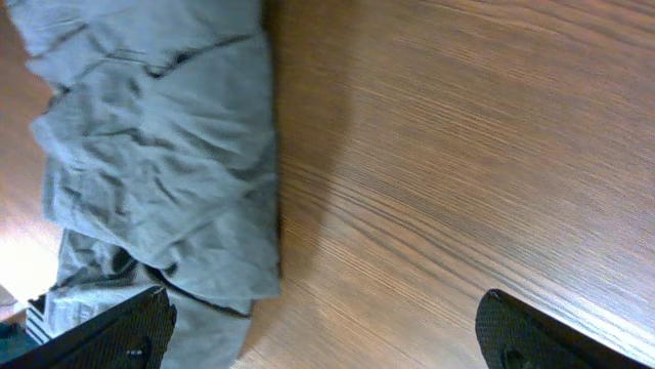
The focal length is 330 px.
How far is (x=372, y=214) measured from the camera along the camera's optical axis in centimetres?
24.8

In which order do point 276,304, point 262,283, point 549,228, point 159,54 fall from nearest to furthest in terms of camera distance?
1. point 549,228
2. point 159,54
3. point 262,283
4. point 276,304

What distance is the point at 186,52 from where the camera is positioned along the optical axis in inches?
8.66

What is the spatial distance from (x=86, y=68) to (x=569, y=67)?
0.34 m

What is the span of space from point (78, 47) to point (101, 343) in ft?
0.94

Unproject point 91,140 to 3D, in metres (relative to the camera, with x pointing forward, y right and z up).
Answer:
(0.277, -0.196, 0.036)

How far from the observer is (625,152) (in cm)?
17.8

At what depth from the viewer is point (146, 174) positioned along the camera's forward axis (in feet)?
0.84

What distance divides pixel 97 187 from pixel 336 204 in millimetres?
206

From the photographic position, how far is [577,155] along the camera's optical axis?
0.19m

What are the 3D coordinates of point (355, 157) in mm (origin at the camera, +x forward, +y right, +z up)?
(246, 23, 19)

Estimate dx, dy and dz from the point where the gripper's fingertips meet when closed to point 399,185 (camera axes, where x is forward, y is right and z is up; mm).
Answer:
(140, 53, 34)

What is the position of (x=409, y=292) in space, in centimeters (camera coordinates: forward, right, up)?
(24.4, 6.3, -8.0)

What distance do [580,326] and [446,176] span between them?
0.12 m

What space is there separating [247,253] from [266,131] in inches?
3.64

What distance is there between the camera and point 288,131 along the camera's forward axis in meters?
0.27

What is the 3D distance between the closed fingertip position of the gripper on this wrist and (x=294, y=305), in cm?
21.3

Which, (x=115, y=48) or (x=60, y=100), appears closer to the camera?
(x=115, y=48)

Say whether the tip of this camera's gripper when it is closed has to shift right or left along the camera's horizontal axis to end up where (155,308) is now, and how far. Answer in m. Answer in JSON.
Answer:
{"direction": "left", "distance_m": 0.044}

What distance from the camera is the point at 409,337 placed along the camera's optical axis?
250 millimetres

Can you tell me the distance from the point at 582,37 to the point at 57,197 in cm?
40.9

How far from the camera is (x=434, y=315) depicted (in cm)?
23.9

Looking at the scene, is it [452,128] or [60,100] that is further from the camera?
[60,100]

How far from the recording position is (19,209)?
1.580 feet

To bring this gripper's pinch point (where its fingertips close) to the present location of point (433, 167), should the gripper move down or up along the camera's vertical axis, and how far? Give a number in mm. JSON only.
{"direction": "up", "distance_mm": 46}

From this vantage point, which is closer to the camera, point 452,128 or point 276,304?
point 452,128

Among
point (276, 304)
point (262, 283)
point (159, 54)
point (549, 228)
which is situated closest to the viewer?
point (549, 228)
